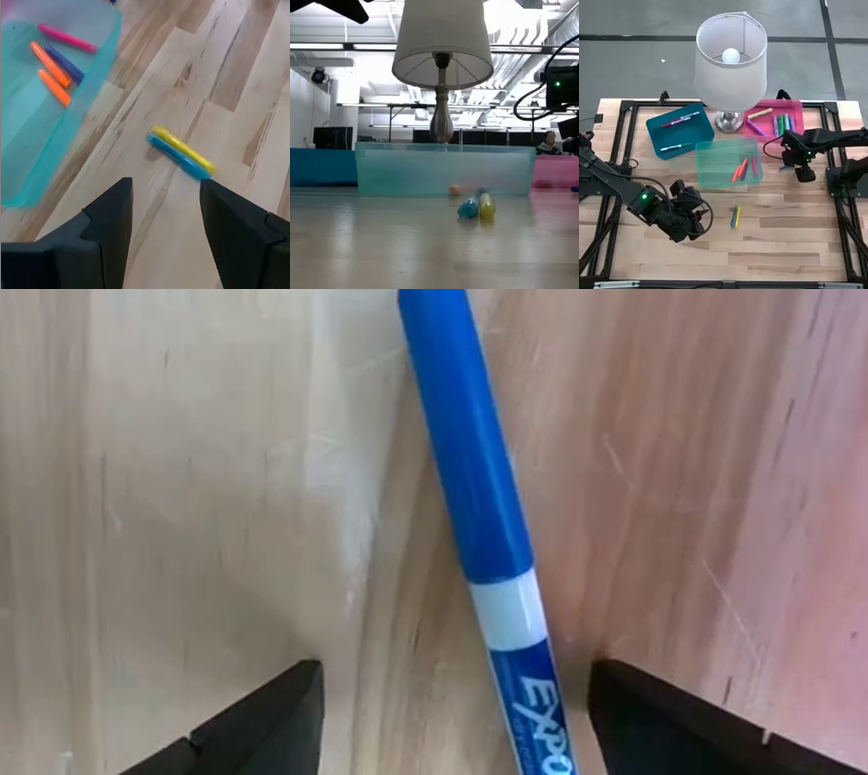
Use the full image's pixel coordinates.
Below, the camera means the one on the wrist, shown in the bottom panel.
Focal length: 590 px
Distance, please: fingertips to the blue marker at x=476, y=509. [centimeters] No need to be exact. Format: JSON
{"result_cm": 4}

